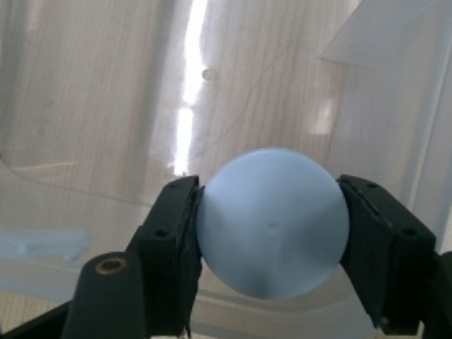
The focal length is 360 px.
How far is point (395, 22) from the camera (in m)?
0.17
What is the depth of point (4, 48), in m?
0.18
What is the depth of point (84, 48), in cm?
18.0
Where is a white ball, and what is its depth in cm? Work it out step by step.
Position in the image: (273, 216)
Edges: (198, 223), (349, 223)
Size in the image = 349 - 198 = 151 px
Real size ~ 3.7 cm
Depth = focal length * real size / size in the image = 360 * 3.7 / 151 = 8.8 cm
